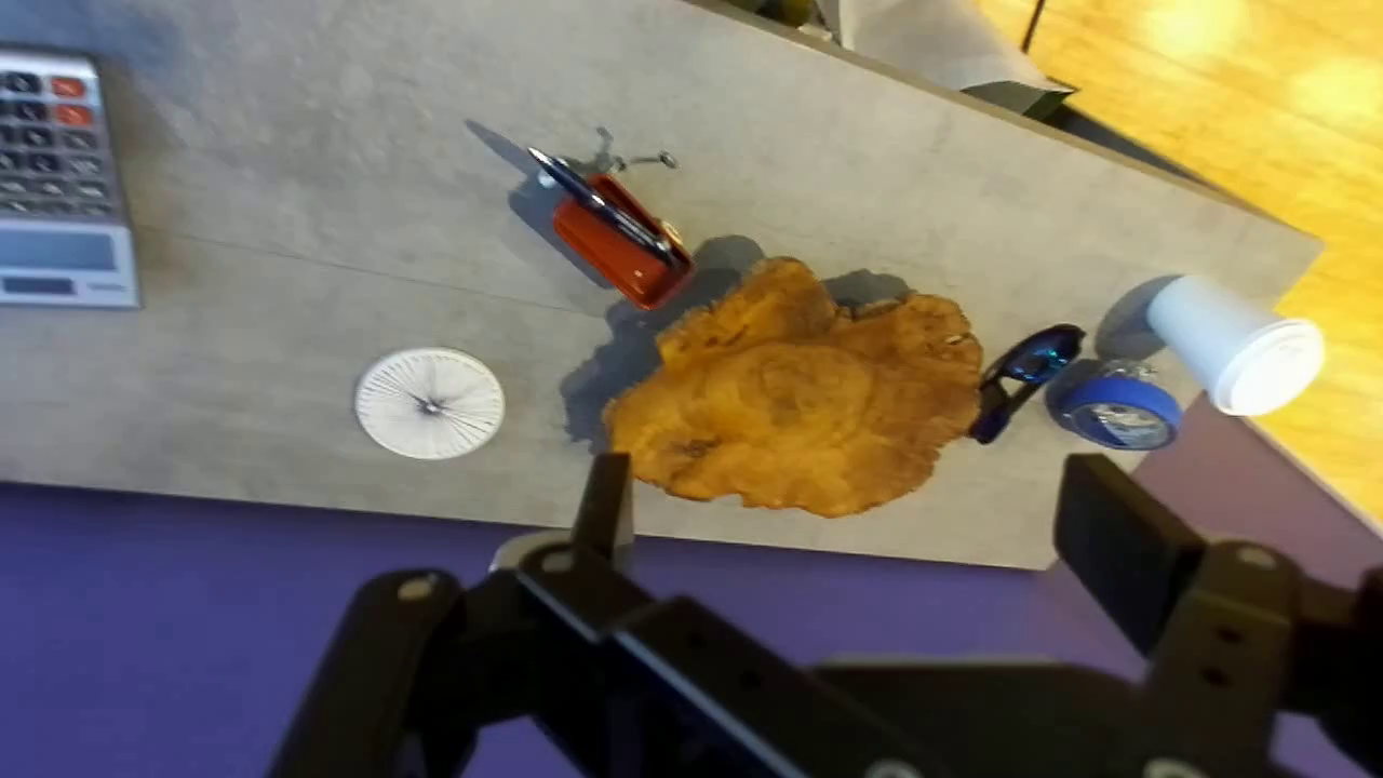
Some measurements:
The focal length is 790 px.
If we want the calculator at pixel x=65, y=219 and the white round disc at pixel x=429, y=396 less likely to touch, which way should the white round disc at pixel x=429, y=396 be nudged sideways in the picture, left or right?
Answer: right
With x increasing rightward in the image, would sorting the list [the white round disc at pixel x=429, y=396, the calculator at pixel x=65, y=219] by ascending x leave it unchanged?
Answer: no
